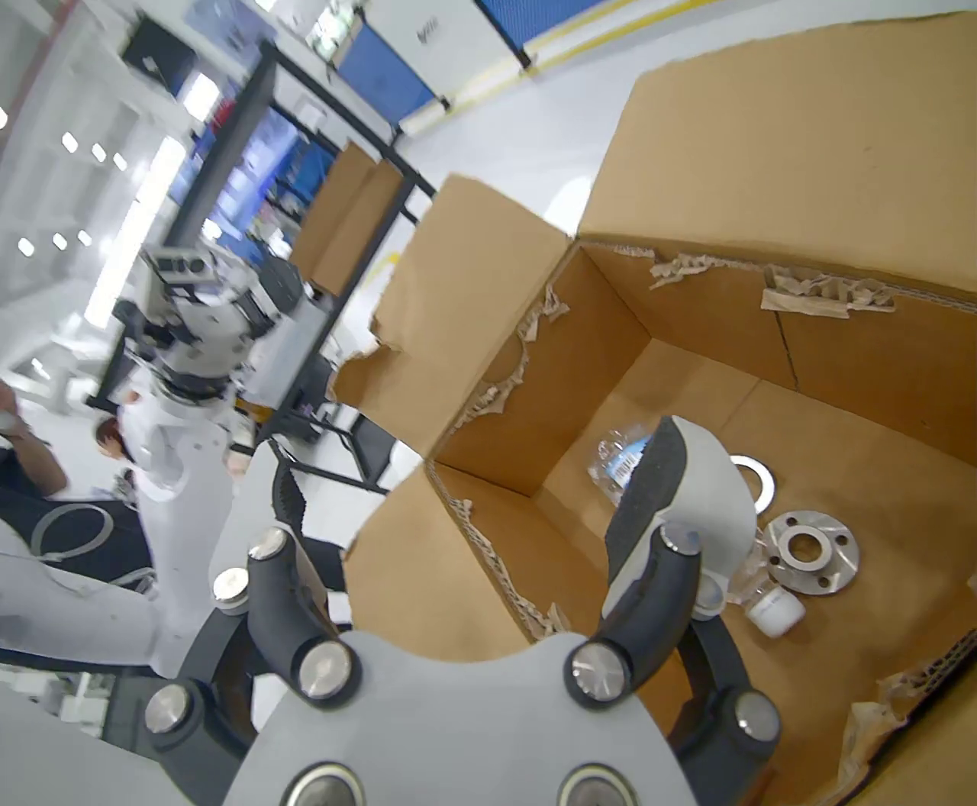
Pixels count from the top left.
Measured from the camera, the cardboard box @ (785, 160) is 180 mm away.
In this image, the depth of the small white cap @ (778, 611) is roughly 230 mm.
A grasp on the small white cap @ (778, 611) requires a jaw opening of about 31 mm.
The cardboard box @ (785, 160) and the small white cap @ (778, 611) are 270 mm apart.
